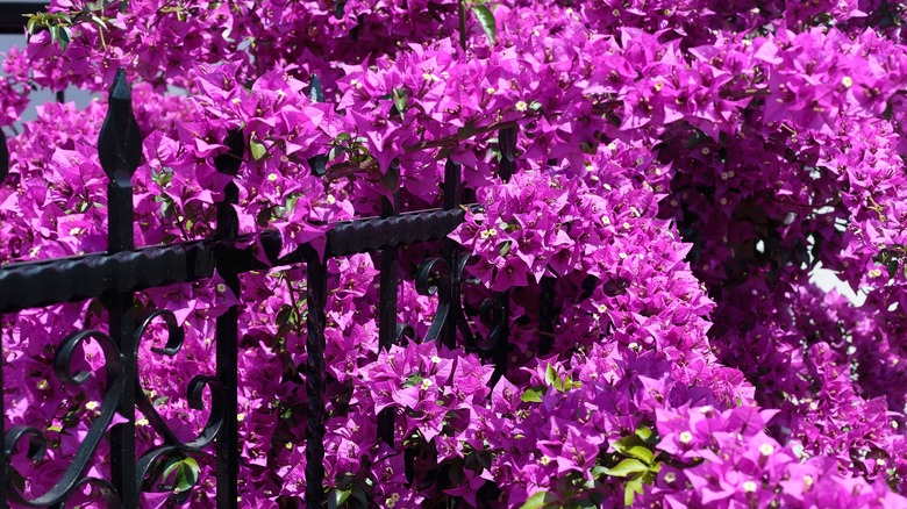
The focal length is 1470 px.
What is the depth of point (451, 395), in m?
1.760
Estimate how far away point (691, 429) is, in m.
1.476
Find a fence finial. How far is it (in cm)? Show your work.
Pixel: (120, 135)
Edge pixels: (120, 69), (120, 186)
Span in the image = 186 − 69 = 117 px
Real span ≈ 11.5 cm
Depth = focal length × real span / span in the image = 1470 × 11.5 / 117 = 144.5 cm
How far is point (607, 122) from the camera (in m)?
1.577
